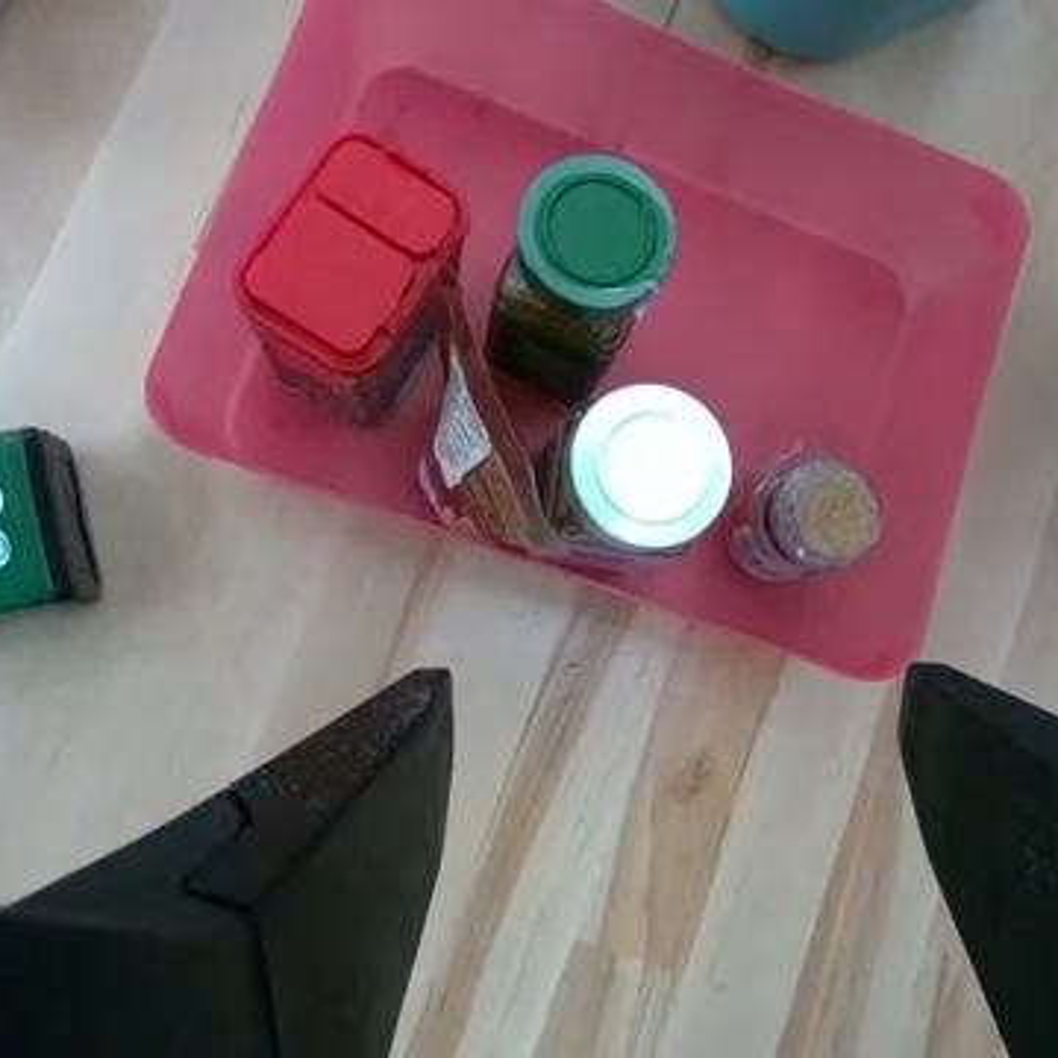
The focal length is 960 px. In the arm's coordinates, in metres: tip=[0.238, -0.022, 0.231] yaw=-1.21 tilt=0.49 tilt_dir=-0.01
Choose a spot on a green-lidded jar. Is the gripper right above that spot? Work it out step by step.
Green-lidded jar: at (598, 233)
Where the gripper would land: (500, 658)
Error right in the image ~ 0.016 m
Error up in the image ~ 0.117 m
Image right, in the arm's axes = (cos(yaw), sin(yaw)) = (cos(-1.21), sin(-1.21)) = (0.353, -0.936)
Image up, in the arm's axes = (-sin(yaw), cos(yaw)) = (0.936, 0.353)
Move = error right * image right + error up * image up = 0.016 * (0.353, -0.936) + 0.117 * (0.936, 0.353) = (0.115, 0.026) m
Goal = tip + move = (0.238, -0.022) + (0.115, 0.026) = (0.353, 0.004) m
Length of the move = sqrt(0.115**2 + 0.026**2) = 0.118 m
Lined up (within 0.02 m)? 0.118 >= 0.02, so no
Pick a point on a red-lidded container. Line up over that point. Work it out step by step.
Red-lidded container: at (357, 254)
Where the gripper would land: (500, 658)
Error right in the image ~ -0.049 m
Error up in the image ~ 0.117 m
Image right, in the arm's axes = (cos(yaw), sin(yaw)) = (cos(-1.21), sin(-1.21)) = (0.353, -0.936)
Image up, in the arm's axes = (-sin(yaw), cos(yaw)) = (0.936, 0.353)
Move = error right * image right + error up * image up = -0.049 * (0.353, -0.936) + 0.117 * (0.936, 0.353) = (0.092, 0.087) m
Goal = tip + move = (0.238, -0.022) + (0.092, 0.087) = (0.330, 0.065) m
Length of the move = sqrt(0.092**2 + 0.087**2) = 0.127 m
Lined up to begin with (within 0.02 m)? 0.127 >= 0.02, so no
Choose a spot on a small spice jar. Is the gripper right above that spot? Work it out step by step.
Small spice jar: at (806, 530)
Where the gripper would land: (500, 658)
Error right in the image ~ 0.095 m
Error up in the image ~ 0.043 m
Image right, in the arm's axes = (cos(yaw), sin(yaw)) = (cos(-1.21), sin(-1.21)) = (0.353, -0.936)
Image up, in the arm's axes = (-sin(yaw), cos(yaw)) = (0.936, 0.353)
Move = error right * image right + error up * image up = 0.095 * (0.353, -0.936) + 0.043 * (0.936, 0.353) = (0.074, -0.074) m
Goal = tip + move = (0.238, -0.022) + (0.074, -0.074) = (0.312, -0.096) m
Length of the move = sqrt(0.074**2 + (-0.074)**2) = 0.105 m
Lined up (within 0.02 m)? 0.105 >= 0.02, so no
